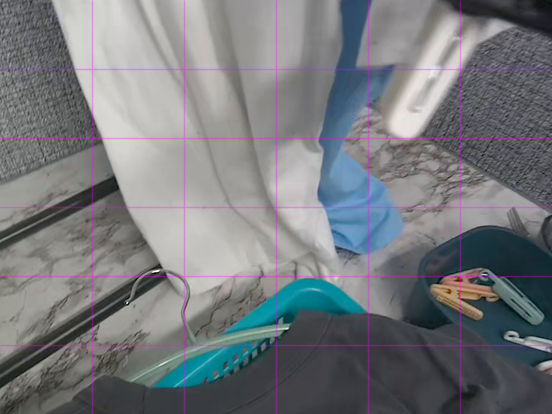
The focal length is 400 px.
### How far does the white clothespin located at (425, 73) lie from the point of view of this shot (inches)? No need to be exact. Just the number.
6

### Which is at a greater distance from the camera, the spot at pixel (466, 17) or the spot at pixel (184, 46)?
spot at pixel (184, 46)

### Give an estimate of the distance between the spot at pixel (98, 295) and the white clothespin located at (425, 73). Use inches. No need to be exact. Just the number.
15

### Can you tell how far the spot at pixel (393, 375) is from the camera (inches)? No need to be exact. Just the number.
12

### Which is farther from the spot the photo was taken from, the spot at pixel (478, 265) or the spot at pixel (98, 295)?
spot at pixel (478, 265)

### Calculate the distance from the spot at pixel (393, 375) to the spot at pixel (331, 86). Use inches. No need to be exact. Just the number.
8

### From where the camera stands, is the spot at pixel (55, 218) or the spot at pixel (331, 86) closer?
spot at pixel (331, 86)

